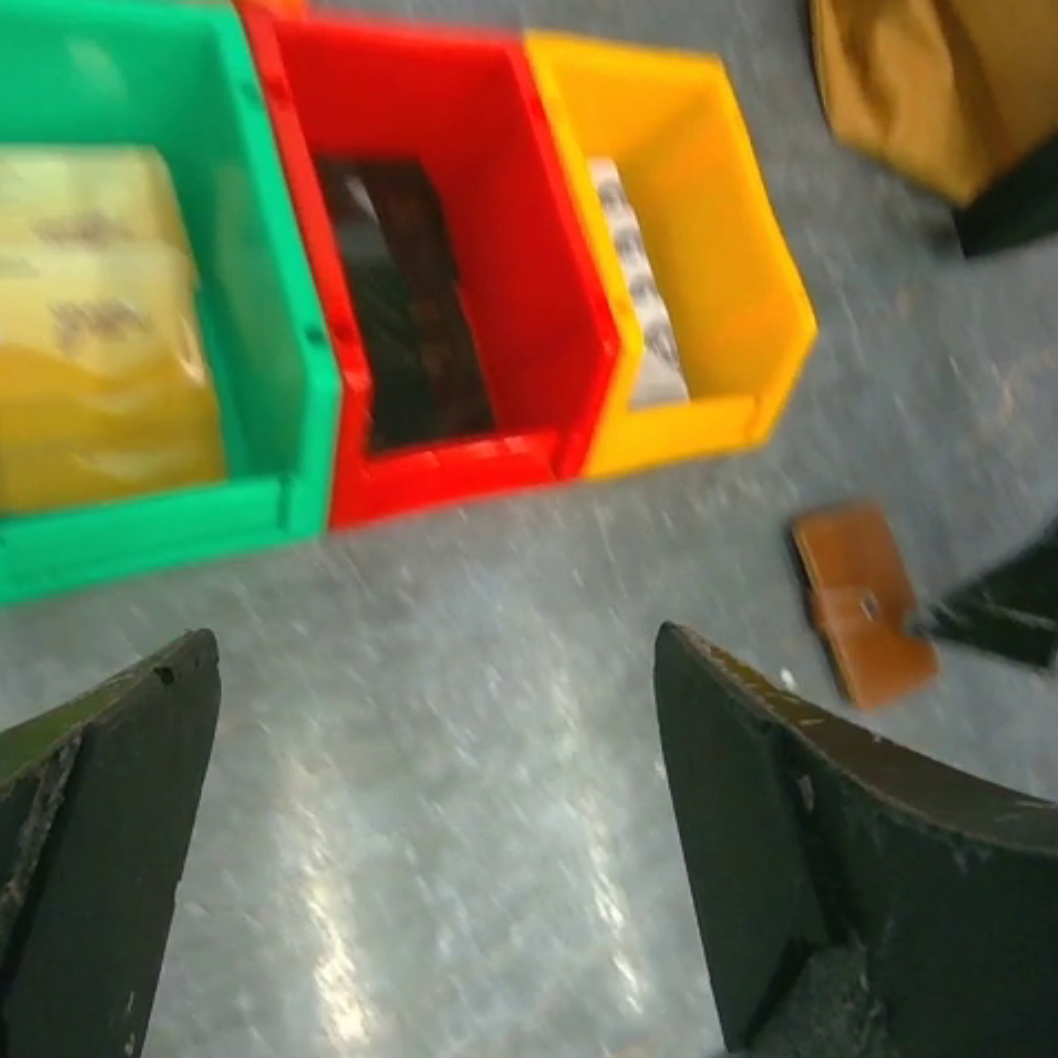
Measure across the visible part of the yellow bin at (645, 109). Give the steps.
Actual size ≈ 18.6 cm
Opposite edges: (652, 49), (708, 454)
Size in the image = sqrt((708 - 652)^2 + (454 - 49)^2) = 409 px
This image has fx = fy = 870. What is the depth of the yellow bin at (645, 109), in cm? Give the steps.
Depth = focal length * actual size / size in the image = 870 * 18.6 / 409 = 39.6 cm
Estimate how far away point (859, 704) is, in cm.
44.8
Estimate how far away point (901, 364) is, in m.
0.555
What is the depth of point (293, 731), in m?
0.326
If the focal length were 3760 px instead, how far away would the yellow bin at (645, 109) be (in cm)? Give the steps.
Depth = focal length * actual size / size in the image = 3760 * 18.6 / 409 = 171.0 cm
